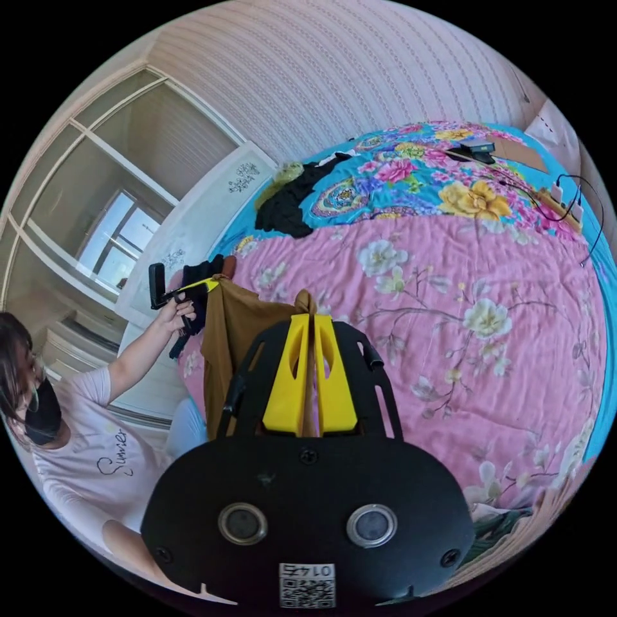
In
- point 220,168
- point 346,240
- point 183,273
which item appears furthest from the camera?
point 220,168

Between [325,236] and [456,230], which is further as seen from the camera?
[325,236]

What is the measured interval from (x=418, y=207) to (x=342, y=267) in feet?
1.055

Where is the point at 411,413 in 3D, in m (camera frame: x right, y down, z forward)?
(0.193, 0.183, 0.266)

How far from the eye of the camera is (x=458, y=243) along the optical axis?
33.1 cm

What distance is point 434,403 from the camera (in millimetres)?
252

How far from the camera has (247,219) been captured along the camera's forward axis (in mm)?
1283

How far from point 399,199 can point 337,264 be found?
33.9 centimetres

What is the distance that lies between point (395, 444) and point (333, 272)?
0.501 meters

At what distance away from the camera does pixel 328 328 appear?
104 mm

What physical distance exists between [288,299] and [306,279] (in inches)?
3.37

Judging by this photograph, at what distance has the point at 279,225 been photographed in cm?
88.9

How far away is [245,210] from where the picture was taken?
55.45 inches

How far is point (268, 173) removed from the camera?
60.49 inches

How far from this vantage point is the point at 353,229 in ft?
1.844

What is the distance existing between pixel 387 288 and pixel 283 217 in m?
0.750

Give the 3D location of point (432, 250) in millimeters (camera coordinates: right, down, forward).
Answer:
(310, -152, 364)

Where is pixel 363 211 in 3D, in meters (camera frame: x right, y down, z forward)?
(0.210, -0.372, 0.580)

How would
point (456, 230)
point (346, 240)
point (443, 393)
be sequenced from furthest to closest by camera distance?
point (346, 240) > point (456, 230) > point (443, 393)

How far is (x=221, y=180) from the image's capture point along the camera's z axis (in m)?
1.290

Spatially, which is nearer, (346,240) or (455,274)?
(455,274)

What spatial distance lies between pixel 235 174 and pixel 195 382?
1.778 m
